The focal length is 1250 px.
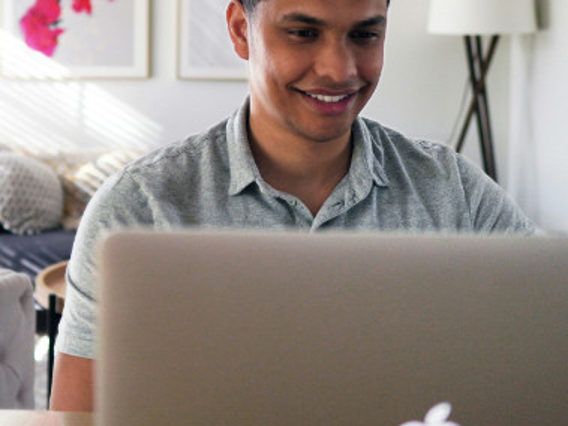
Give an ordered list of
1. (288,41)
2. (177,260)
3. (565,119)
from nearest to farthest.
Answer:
(177,260) < (288,41) < (565,119)

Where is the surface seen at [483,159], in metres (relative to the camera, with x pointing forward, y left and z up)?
(5.84, -0.91, 0.24)

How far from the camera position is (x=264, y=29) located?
1461 mm

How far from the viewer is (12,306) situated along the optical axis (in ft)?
7.88

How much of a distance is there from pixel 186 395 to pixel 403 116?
5.11 metres

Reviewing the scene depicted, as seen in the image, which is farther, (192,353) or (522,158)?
(522,158)

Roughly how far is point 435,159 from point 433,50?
4.36 m

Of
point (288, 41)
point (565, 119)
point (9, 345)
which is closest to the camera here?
point (288, 41)

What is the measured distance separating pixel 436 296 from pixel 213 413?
0.57 feet

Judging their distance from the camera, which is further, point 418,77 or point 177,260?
point 418,77

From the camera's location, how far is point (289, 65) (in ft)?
4.71

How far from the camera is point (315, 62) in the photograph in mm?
1428

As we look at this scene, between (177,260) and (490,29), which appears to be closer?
(177,260)

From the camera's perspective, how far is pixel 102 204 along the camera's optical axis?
1.46m

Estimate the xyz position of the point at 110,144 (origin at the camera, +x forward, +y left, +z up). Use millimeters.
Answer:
(5805, 810, 318)

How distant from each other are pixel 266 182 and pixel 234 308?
2.21 feet

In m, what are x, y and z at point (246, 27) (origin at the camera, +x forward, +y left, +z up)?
(1.56, 0.05, 0.23)

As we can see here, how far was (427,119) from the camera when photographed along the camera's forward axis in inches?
233

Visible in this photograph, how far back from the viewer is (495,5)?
17.5 feet

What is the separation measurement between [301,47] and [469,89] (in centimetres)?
457

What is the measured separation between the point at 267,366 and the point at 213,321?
2.0 inches

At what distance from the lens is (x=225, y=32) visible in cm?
565

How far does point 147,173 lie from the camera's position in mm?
1476
